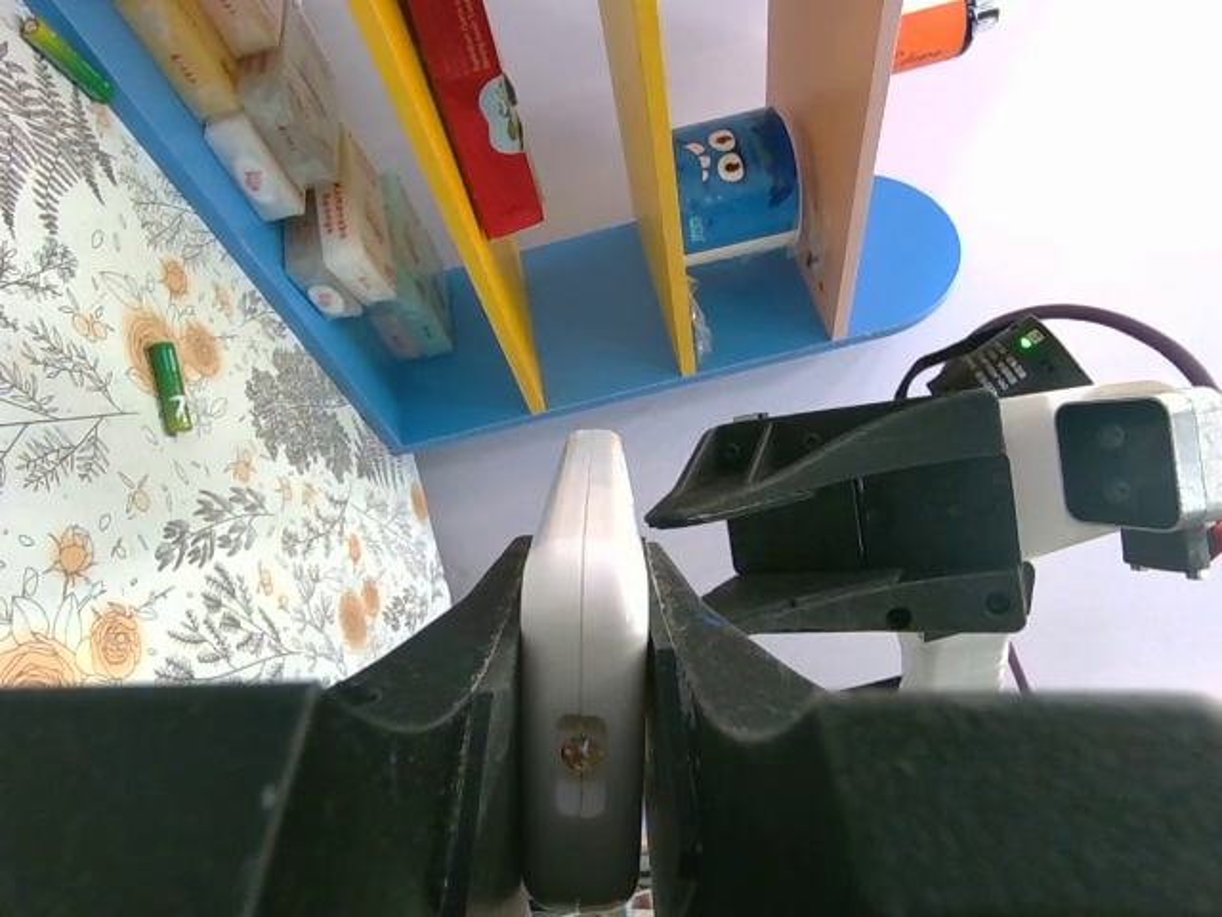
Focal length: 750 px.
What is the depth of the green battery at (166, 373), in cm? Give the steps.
Real span ~ 4.4 cm
Endpoints: (159, 342), (181, 433)
Span in the image = sqrt((181 - 159)**2 + (433 - 342)**2) = 94 px
Depth = focal length * real span / span in the image = 750 * 4.4 / 94 = 35.1 cm
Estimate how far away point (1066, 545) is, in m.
0.258
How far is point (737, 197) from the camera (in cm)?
55.8
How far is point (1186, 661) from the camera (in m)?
0.774
